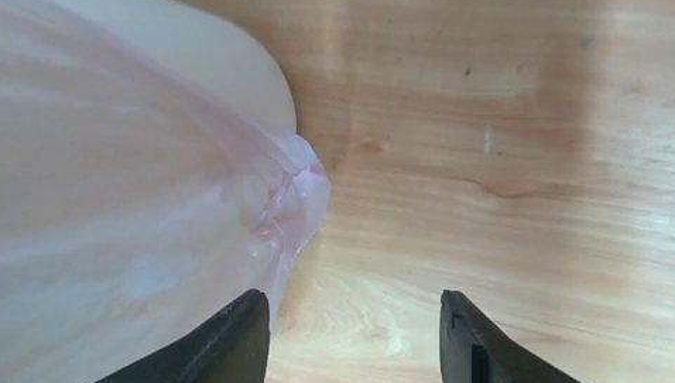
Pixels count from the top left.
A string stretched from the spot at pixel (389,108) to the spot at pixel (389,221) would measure 5.1 cm.
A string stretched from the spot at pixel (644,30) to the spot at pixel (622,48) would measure 1.0 cm.
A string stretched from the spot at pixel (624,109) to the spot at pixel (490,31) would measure 6.0 cm.
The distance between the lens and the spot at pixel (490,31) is 24.0 cm.
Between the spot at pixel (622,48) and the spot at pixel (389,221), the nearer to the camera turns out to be the spot at pixel (622,48).
